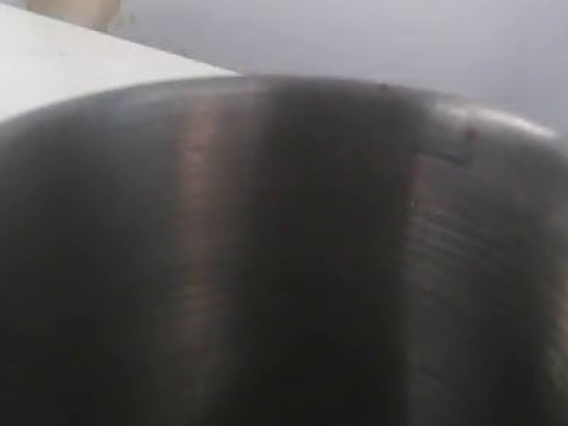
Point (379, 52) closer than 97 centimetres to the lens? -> yes
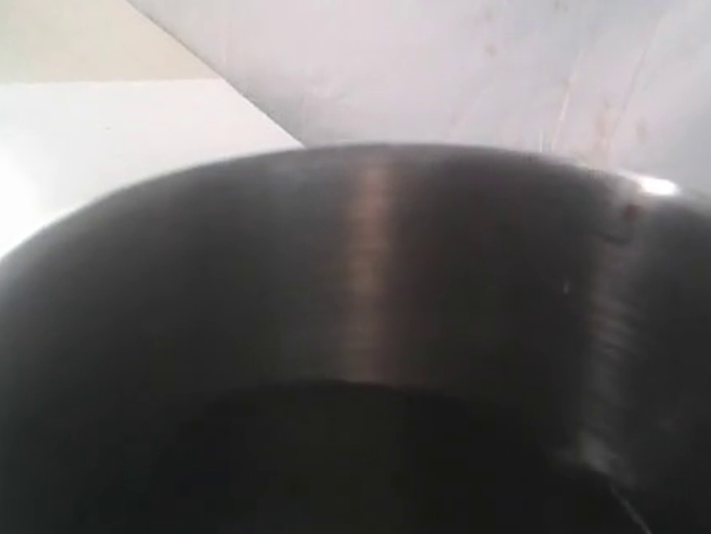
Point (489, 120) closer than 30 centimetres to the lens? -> no
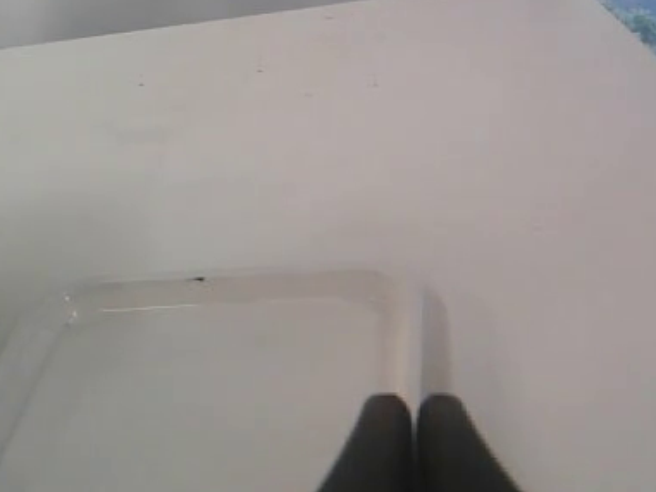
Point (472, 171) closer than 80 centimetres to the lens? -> yes
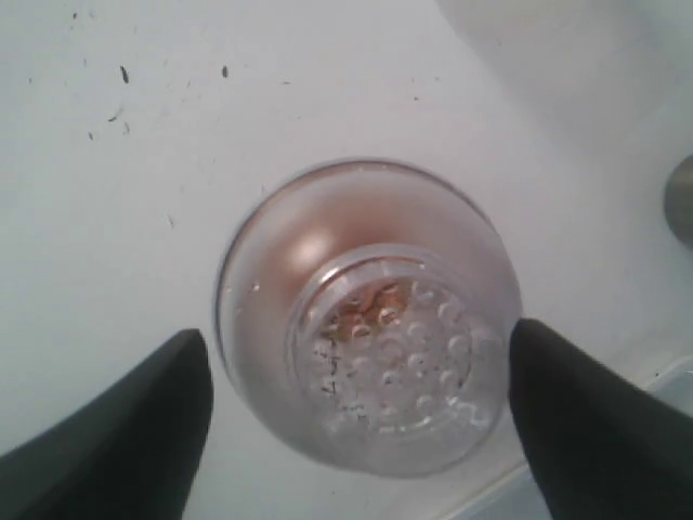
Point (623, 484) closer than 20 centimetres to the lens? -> yes
